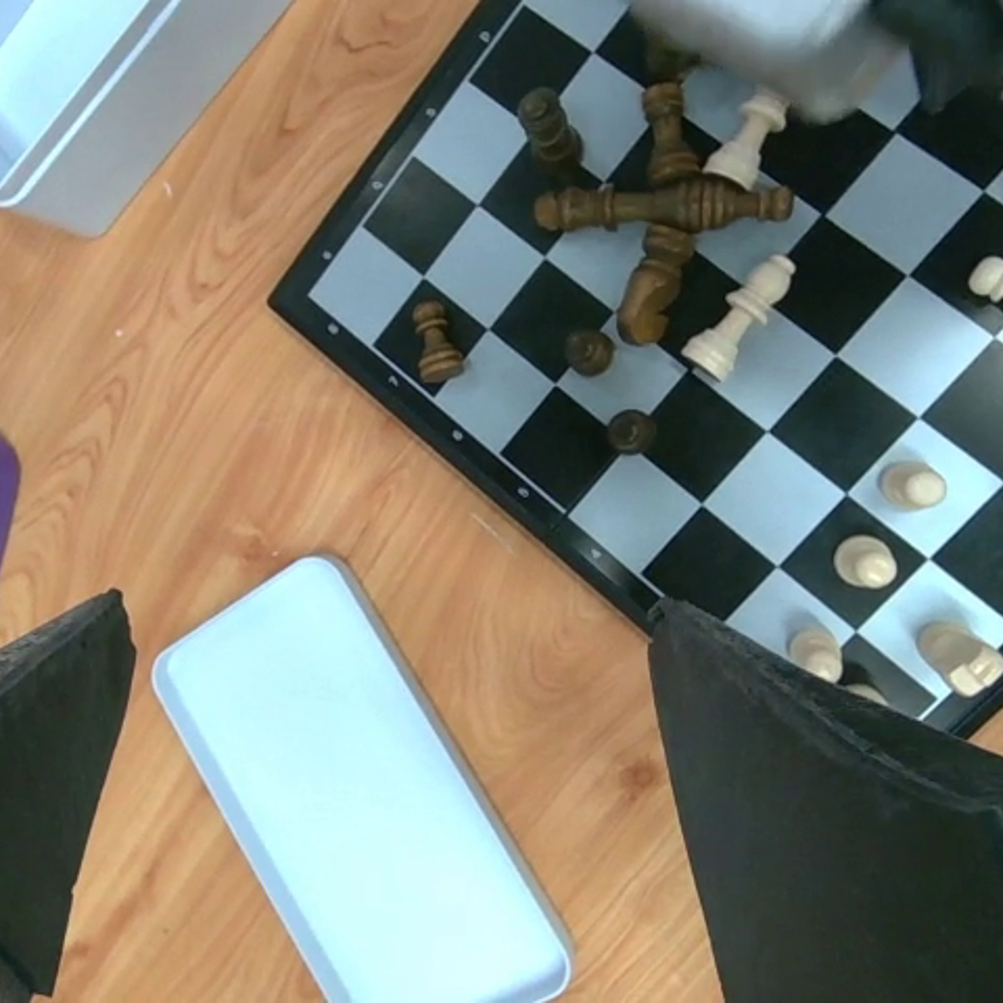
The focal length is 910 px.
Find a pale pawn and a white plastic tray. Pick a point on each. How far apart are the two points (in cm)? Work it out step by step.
Pale pawn: pixel (711, 350), depth ≈ 28.7 cm
White plastic tray: pixel (410, 903), depth ≈ 35.9 cm
Difference across the image ≈ 22.8 cm
Depth difference = 35.9 − 28.7 = 7.2 cm
Distance = √(difference across the image² + depth difference²) = √(22.8² + 7.2²) = 23.9 cm
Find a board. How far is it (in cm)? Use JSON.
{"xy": [895, 370], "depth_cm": 28.4}
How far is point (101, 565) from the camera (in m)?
0.401
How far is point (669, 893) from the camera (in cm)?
33.0
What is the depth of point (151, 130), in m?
0.360
